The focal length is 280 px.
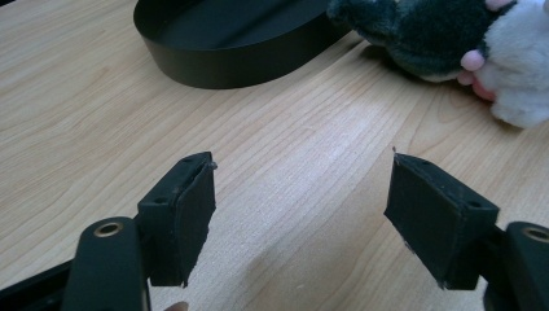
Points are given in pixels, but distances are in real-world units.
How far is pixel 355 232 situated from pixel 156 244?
87mm

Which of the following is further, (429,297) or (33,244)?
(33,244)

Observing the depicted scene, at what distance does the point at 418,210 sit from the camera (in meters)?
0.081

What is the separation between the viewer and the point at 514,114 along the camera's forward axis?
13.5 cm

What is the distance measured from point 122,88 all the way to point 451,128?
8.63 inches

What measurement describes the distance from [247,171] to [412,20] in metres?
0.120

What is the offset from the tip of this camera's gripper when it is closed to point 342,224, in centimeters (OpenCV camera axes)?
(2.1, 2.4, 1.5)

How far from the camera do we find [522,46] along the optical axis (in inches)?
4.79

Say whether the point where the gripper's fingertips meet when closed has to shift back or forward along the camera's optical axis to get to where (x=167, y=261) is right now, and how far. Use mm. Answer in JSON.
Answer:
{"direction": "back", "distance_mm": 42}

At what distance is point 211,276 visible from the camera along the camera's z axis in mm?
122

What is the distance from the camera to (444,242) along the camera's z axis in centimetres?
7.1

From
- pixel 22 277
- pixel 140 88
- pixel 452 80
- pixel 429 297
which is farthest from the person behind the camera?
pixel 140 88

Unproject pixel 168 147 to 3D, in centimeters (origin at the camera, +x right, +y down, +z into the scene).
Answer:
(-6.4, -0.5, 16.9)

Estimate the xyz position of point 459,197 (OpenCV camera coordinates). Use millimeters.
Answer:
(46, 10, 69)

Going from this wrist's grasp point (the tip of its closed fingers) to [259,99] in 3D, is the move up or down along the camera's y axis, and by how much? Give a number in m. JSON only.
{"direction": "up", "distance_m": 0.044}

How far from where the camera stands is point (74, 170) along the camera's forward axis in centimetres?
16.7

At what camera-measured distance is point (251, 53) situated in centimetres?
17.3

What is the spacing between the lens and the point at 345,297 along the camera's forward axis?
4.37 inches

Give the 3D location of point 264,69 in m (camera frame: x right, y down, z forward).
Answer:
(-0.006, -0.057, 0.184)

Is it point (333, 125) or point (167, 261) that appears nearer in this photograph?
point (167, 261)

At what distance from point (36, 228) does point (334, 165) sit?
16.0cm

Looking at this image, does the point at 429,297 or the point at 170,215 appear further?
the point at 429,297

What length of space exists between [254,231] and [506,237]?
0.094 m

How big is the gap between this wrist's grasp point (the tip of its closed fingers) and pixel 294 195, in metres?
0.029

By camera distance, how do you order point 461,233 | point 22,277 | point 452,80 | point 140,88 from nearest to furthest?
1. point 461,233
2. point 22,277
3. point 452,80
4. point 140,88

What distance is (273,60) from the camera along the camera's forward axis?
0.181m

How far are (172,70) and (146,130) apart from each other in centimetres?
4.7
